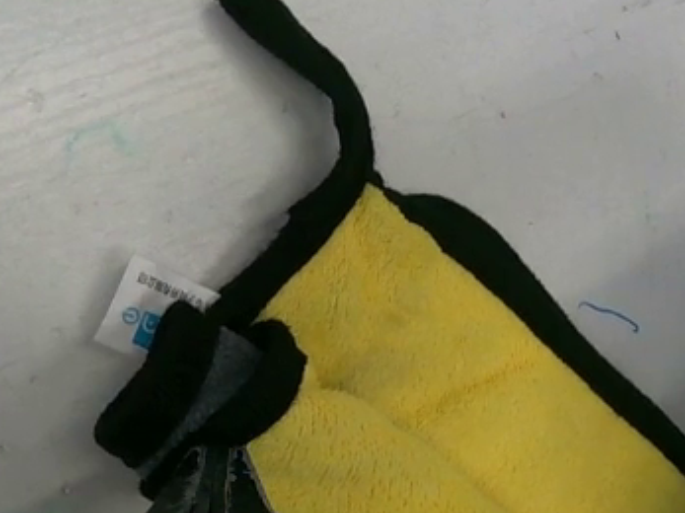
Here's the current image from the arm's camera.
whats closer to the camera pixel (170, 133) or pixel (634, 338) Answer: pixel (170, 133)
From the camera, how far is pixel (26, 413)? Answer: 15.5 cm
Tell me the distance between pixel (620, 77) and pixel (608, 143). Answer: 1.9 cm
